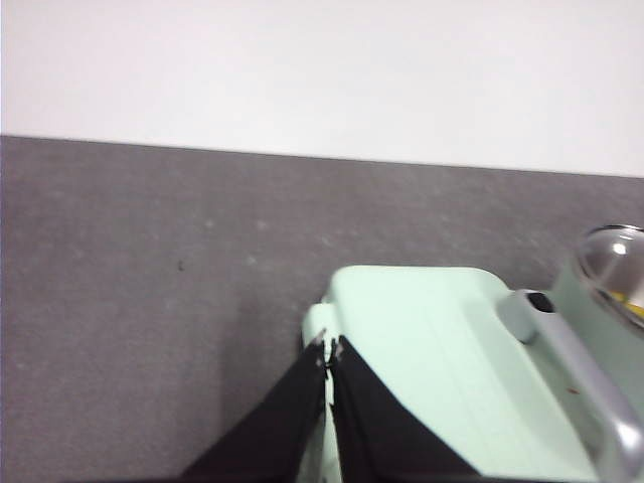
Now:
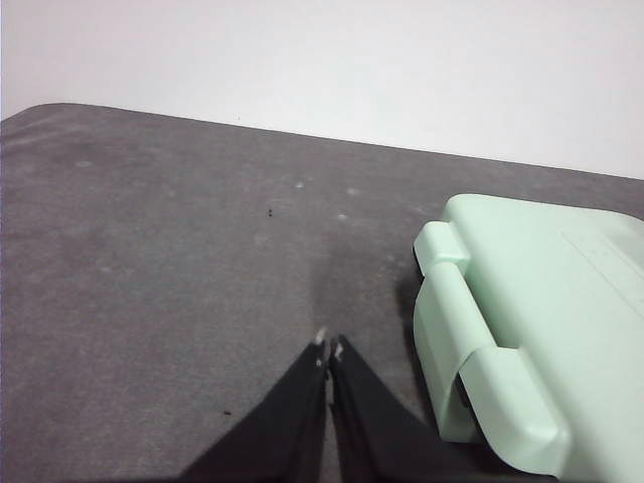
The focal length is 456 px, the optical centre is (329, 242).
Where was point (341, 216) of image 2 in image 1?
[250, 260]
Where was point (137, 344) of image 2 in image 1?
[59, 450]
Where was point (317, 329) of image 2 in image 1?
[223, 404]
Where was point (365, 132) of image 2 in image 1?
[277, 143]
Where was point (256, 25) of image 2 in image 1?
[152, 47]
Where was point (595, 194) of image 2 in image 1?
[486, 196]
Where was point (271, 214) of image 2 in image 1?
[181, 268]
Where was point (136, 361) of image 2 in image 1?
[60, 469]
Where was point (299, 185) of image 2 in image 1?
[209, 224]
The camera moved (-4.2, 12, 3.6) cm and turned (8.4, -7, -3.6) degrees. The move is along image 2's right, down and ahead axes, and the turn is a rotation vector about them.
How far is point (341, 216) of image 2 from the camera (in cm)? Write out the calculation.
Same point in image 1: (250, 260)
Lens distortion: small
Without the rotation = (250, 260) rotated by (-8.4, 7, 3.6) degrees = (303, 324)
Parallax in y = 324 - 216 = 108 px
Pixels from centre = 324 - 242 = 82 px
Depth = (focal length * move down - pixels from centre * move ahead) / parallax = (456 * 12 - 82 * 3.6) / 108 = (5472 - 295.2) / 108 = 5176.8 / 108 = 47.9 cm
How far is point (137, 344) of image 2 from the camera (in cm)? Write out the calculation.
Same point in image 1: (59, 450)
Lens distortion: small
Without the rotation = (59, 450) rotated by (-8.4, 7, 3.6) degrees = (98, 503)
Parallax in y = 503 - 344 = 159 px
Pixels from centre = 503 - 242 = 261 px
Depth = (focal length * move down - pixels from centre * move ahead) / parallax = (456 * 12 - 261 * 3.6) / 159 = (5472 - 939.6) / 159 = 4532.4 / 159 = 28.5 cm
